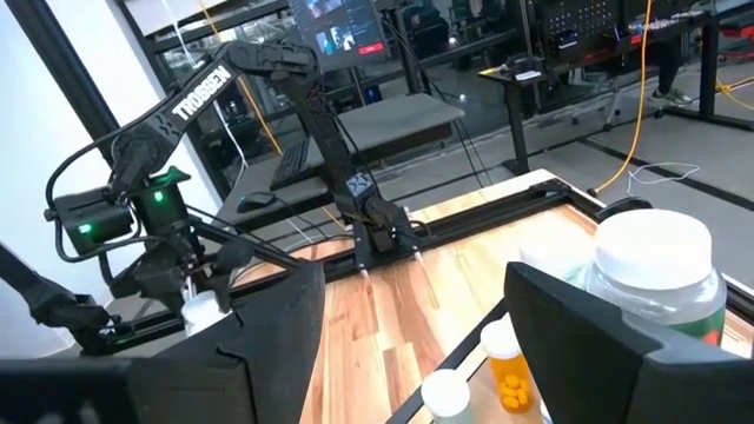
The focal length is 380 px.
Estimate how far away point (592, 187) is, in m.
2.498
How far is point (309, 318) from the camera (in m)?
0.088
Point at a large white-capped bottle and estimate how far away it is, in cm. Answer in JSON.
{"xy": [654, 271], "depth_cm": 18.4}
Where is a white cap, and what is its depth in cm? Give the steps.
Position in the image: (447, 389)
Edges: (424, 403), (467, 382)
Span in pixels = sqrt((467 - 424)^2 + (403 - 382)^2) = 48 px
True span: about 2.7 cm
Distance = focal length * true span / span in pixels = 380 * 2.7 / 48 = 21.4 cm
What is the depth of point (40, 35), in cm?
55.0
